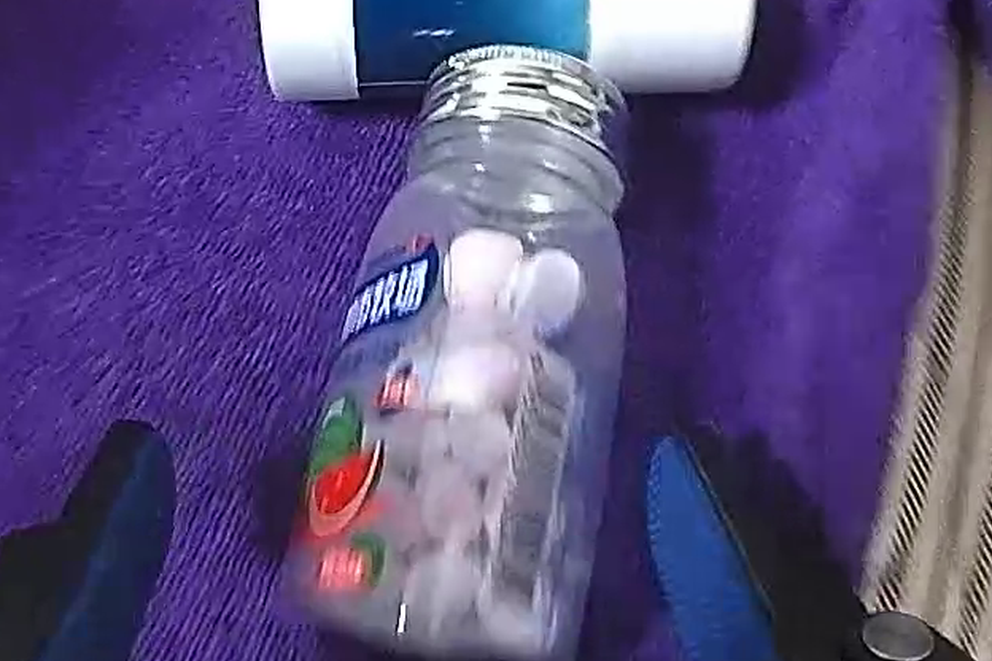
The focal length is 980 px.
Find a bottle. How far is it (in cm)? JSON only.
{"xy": [450, 506], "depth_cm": 10.1}
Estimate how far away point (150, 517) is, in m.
0.10
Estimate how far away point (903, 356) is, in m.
0.11
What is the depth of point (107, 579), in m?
0.09
